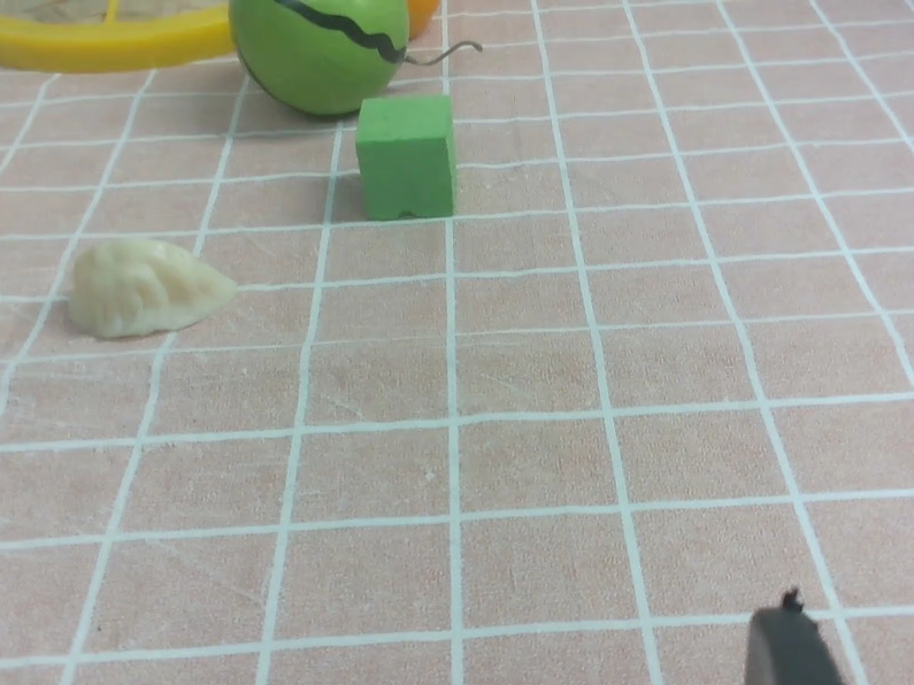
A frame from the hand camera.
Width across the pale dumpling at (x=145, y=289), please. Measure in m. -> 0.032m
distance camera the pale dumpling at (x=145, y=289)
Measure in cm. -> 35.9cm
